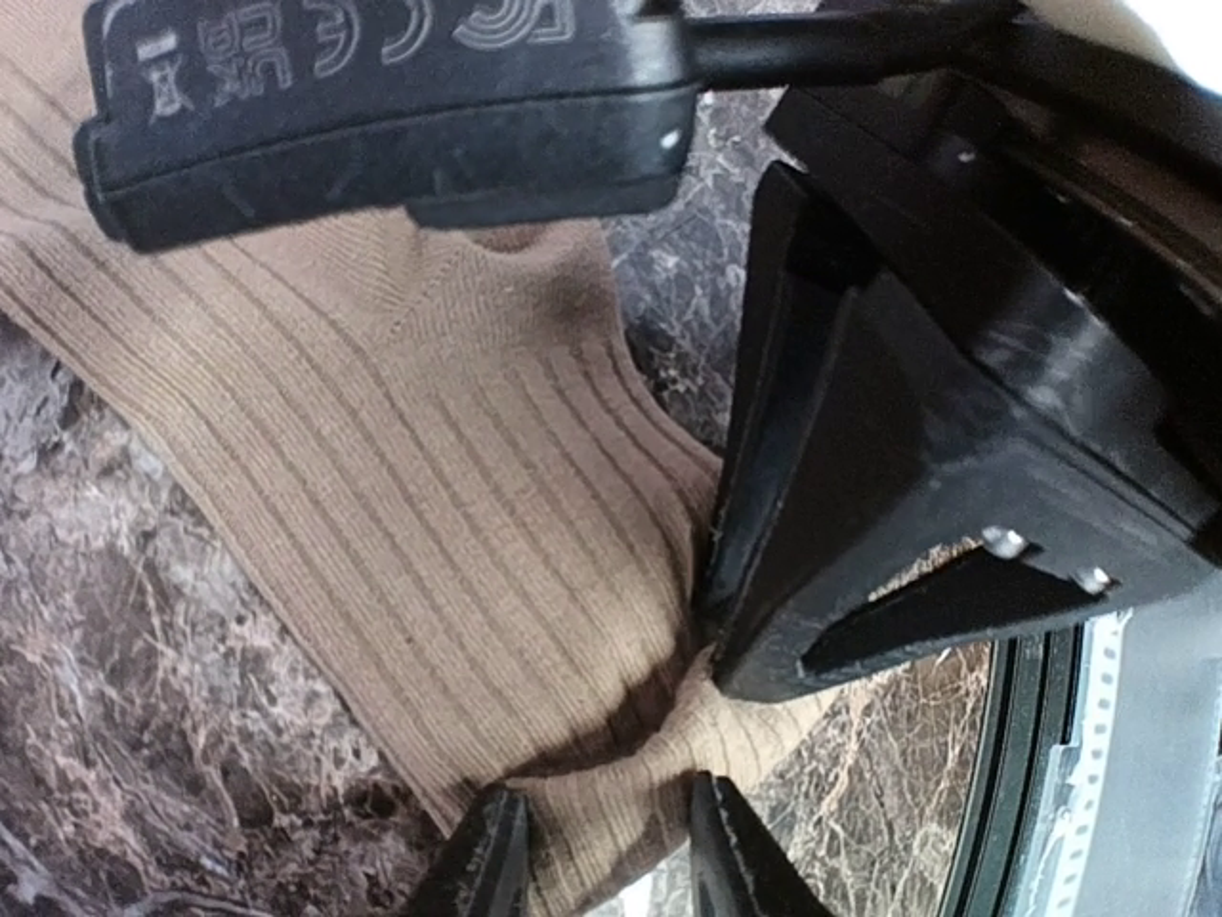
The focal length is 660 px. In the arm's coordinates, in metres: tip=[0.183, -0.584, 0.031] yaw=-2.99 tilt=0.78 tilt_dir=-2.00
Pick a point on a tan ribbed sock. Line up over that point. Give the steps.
Tan ribbed sock: at (409, 419)
Where the gripper would land: (610, 807)
Offset right in the image ≈ -0.030 m
Offset up in the image ≈ 0.061 m
Image right, in the arm's axes = (cos(yaw), sin(yaw)) = (cos(-2.99), sin(-2.99)) = (-0.989, -0.151)
Image up, in the arm's axes = (-sin(yaw), cos(yaw)) = (0.151, -0.989)
Move = offset right × image right + offset up × image up = -0.030 × (-0.989, -0.151) + 0.061 × (0.151, -0.989) = (0.039, -0.056) m
New position = tip + move = (0.183, -0.584) + (0.039, -0.056) = (0.222, -0.640) m
Distance to move = √(0.039² + (-0.056)²) = 0.068 m
Lined up to begin with (within 0.02 m)? 0.068 ≥ 0.02, so no
